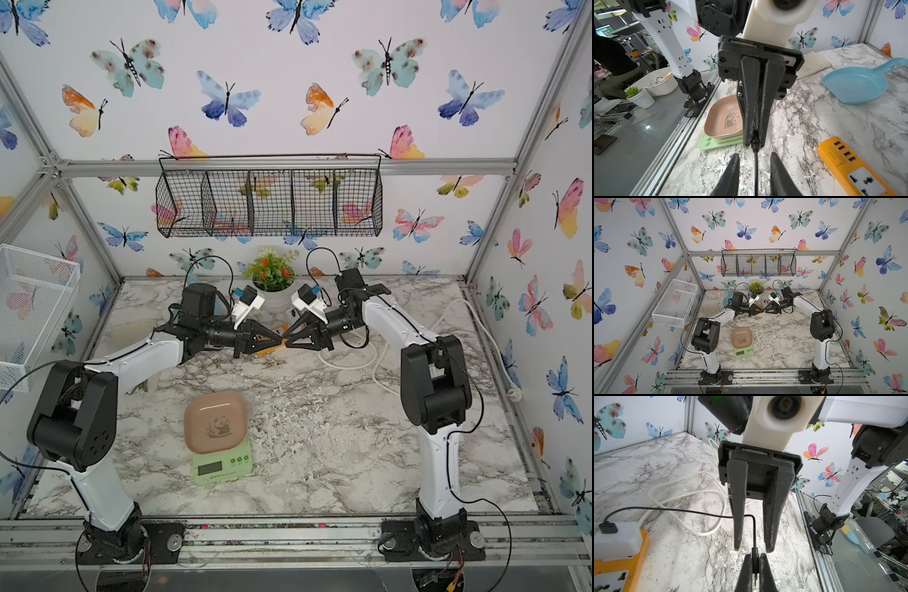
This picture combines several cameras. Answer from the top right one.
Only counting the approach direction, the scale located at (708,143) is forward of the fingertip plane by 172 millimetres.
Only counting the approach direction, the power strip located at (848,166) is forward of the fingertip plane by 64 millimetres.
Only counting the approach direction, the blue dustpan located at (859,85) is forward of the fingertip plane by 262 millimetres.
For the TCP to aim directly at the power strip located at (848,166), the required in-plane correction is 173 millimetres to the right and 104 millimetres down.
